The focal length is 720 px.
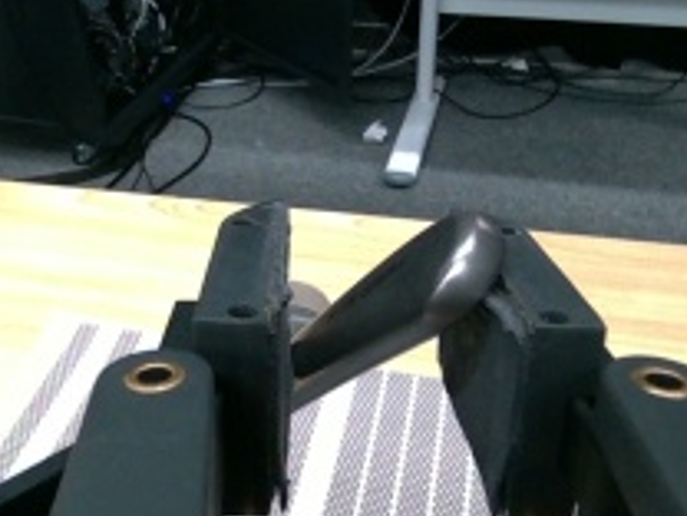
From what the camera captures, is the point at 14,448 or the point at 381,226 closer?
the point at 14,448

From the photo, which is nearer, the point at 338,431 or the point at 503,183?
the point at 338,431

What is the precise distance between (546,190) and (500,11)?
0.431 m

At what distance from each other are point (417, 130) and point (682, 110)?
0.662m

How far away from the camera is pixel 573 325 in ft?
0.251

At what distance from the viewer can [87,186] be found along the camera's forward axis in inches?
60.95

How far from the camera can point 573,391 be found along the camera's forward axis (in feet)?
0.258

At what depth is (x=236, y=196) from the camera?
153.3 centimetres

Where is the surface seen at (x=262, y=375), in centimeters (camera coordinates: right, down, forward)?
(-0.9, 1.3, 7.8)

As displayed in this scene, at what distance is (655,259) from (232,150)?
1398mm

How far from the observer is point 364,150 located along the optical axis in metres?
1.660

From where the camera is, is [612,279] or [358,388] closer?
[358,388]

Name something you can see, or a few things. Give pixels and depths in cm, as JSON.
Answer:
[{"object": "striped mat", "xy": [388, 494], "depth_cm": 26.6}, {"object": "table knife", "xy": [404, 299], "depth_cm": 9.0}]

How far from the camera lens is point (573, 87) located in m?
1.867

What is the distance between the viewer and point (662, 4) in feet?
5.105

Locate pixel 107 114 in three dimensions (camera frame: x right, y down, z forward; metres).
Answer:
(-0.527, -0.320, 1.568)

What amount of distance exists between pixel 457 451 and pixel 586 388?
211 mm

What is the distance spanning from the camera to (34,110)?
1.542 metres
